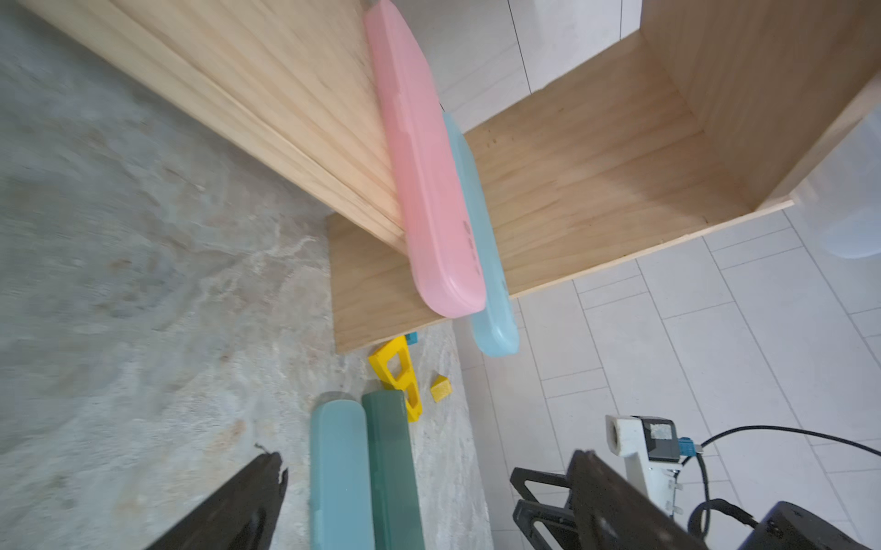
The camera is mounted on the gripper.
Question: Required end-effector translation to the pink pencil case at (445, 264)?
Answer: 0.9 cm to the right, 2.6 cm up and 8.6 cm forward to get there.

